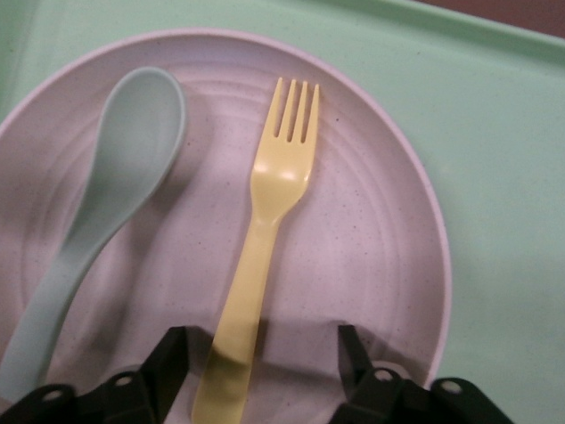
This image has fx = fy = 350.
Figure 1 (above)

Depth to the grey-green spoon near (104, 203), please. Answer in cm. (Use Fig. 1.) 14.1 cm.
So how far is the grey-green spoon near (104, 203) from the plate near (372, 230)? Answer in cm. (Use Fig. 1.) 11.3 cm.
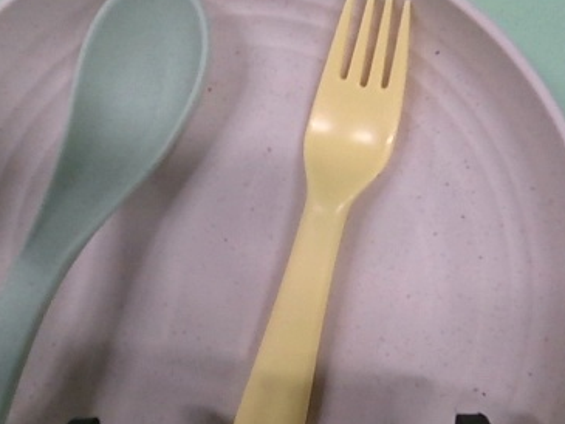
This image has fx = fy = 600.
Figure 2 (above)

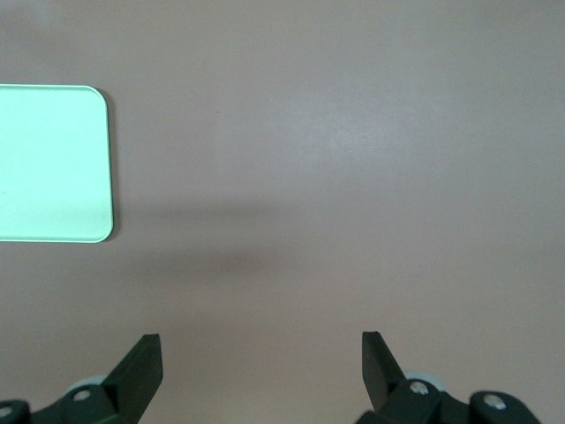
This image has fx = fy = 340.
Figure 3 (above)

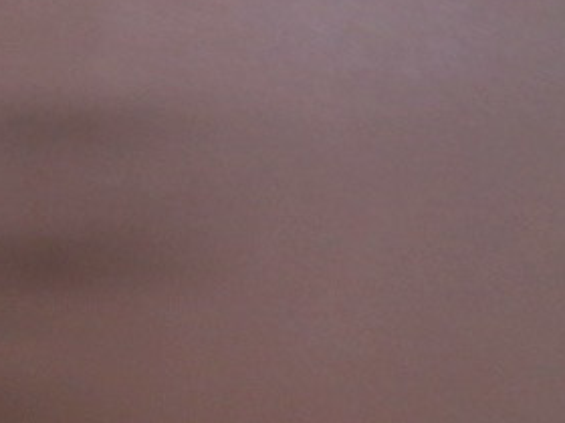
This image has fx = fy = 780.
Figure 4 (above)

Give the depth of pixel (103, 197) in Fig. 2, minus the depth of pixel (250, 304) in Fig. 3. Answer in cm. -45.6 cm.
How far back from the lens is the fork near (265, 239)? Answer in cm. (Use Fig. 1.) 14.7 cm.
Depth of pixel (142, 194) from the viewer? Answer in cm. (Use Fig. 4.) 50.5 cm.
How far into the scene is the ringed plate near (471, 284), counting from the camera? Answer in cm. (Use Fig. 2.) 16.9 cm.
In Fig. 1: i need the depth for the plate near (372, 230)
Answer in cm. 15.0 cm.
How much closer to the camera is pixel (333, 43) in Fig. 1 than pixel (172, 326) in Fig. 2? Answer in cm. 2.5 cm.
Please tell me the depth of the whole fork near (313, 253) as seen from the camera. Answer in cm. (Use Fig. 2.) 16.9 cm.
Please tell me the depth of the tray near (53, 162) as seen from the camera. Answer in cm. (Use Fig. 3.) 58.5 cm.
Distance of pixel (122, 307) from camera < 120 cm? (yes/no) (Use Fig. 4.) Yes.
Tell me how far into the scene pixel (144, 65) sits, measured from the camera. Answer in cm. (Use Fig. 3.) 56.0 cm.
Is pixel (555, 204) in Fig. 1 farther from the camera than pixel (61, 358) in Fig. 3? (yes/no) No.
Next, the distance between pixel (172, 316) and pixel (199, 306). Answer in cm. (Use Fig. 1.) 1.3 cm.
